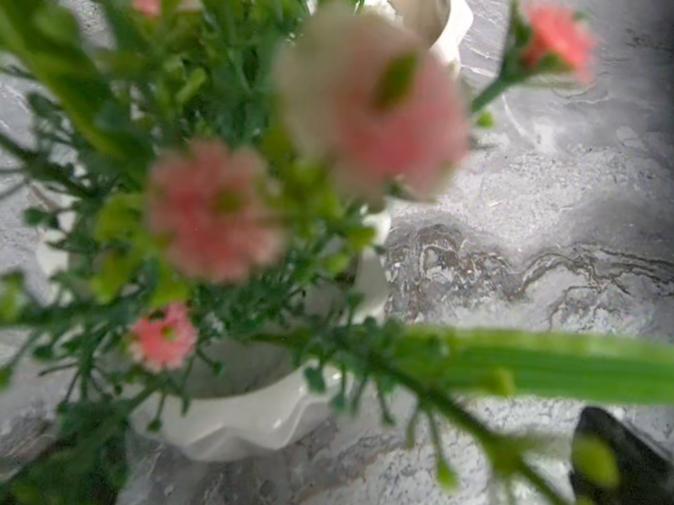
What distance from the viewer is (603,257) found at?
21.2 cm

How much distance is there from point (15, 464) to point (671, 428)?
23.7 cm

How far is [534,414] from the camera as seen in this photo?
0.613 feet

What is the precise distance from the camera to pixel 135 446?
0.174m

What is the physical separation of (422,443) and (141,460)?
0.099 meters

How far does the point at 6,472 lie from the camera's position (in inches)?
6.65

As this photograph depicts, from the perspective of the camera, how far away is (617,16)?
10.51 inches

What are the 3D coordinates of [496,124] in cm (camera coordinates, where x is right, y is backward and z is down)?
(8.2, -23.1, -6.3)

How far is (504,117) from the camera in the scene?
9.22 inches

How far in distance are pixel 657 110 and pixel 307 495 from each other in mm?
249

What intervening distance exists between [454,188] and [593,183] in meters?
0.072

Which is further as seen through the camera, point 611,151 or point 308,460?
point 611,151

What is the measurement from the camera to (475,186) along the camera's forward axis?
21.9cm

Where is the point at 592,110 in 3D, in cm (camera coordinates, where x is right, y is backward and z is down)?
(13.8, -24.0, -7.2)

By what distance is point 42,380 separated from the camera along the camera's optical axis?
178 millimetres

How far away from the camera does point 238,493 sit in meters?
0.172

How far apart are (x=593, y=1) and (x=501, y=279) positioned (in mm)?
194

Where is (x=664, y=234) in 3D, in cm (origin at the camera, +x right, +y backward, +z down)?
(15.5, -21.7, -0.9)

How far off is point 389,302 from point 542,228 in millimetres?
81
